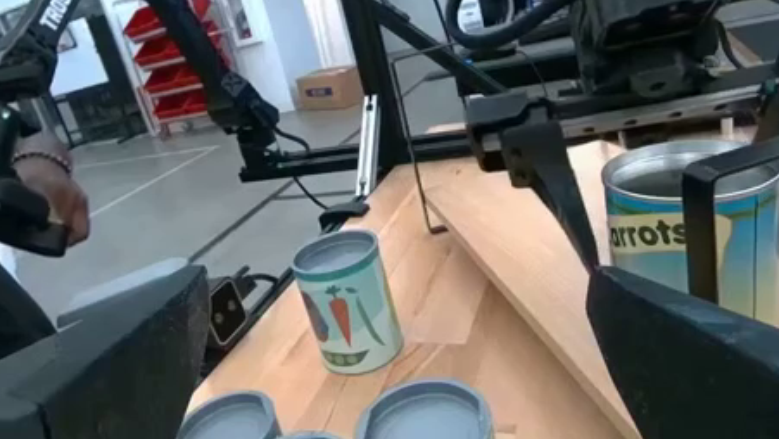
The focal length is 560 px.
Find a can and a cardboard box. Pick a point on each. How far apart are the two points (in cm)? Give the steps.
Can: at (337, 263), depth ≈ 38.9 cm
Cardboard box: at (330, 89), depth ≈ 504.5 cm
Offset across the image ≈ 99.0 cm
Depth offset = 504.5 - 38.9 = 465.6 cm
Distance = √(offset across the image² + depth offset²) = √(99.0² + 465.6²) = 476.0 cm
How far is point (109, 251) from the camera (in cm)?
311.1
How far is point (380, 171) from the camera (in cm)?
80.9
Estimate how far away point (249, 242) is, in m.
2.927
